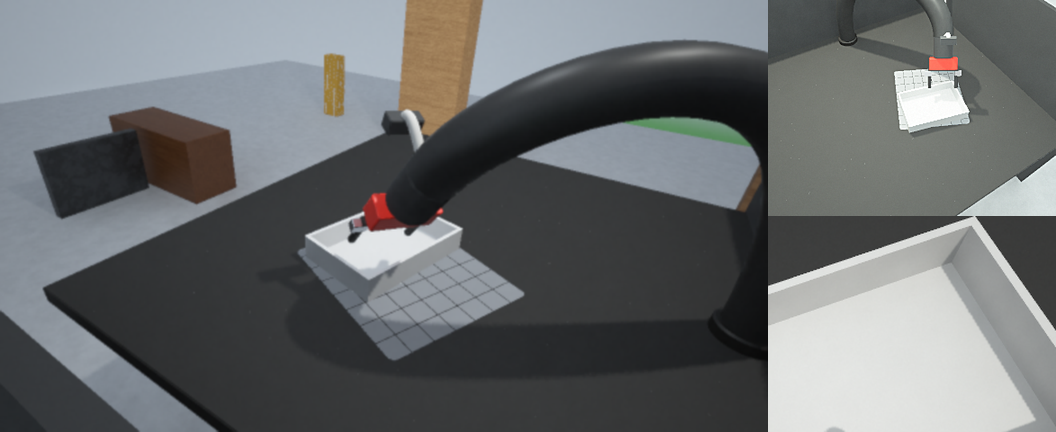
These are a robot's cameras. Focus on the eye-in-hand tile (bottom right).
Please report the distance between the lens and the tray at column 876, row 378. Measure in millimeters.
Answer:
265
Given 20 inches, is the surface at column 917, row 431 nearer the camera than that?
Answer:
Yes.
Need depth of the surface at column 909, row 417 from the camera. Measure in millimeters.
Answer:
257
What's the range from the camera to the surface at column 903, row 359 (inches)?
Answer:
10.9
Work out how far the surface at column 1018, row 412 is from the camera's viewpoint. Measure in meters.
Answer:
0.277
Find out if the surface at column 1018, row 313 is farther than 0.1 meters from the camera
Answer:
Yes.
